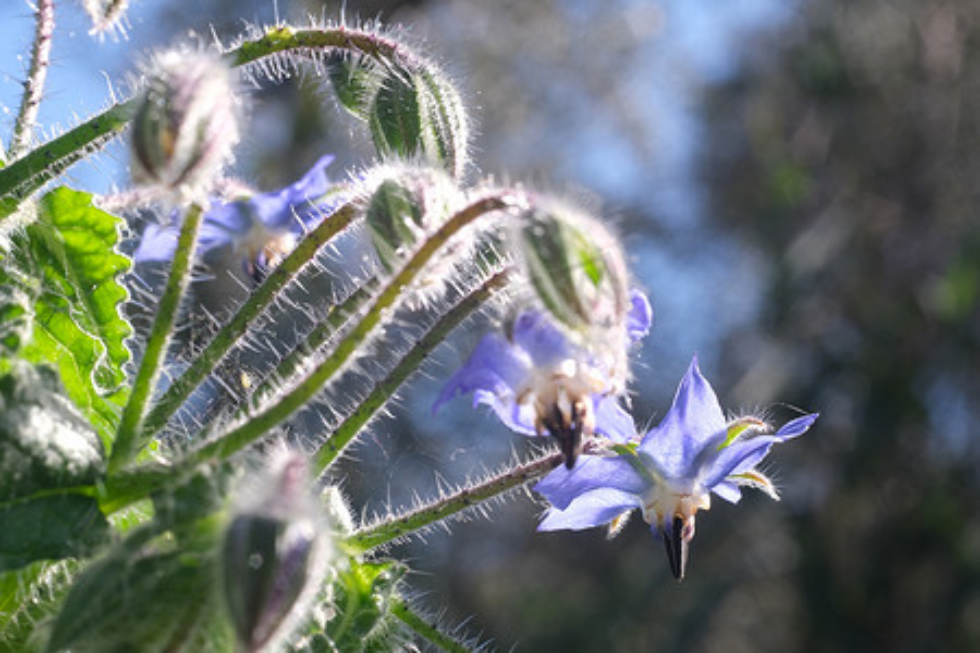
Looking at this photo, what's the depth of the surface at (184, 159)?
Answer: roughly 16.4 cm
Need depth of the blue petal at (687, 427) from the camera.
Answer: roughly 18.5 cm
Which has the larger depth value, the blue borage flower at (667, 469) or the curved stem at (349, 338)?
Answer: the blue borage flower
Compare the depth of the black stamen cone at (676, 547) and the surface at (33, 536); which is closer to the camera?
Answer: the surface at (33, 536)
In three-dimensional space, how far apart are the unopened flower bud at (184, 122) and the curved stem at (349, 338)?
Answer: roughly 2.2 cm
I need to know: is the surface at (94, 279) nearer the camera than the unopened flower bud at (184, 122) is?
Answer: no
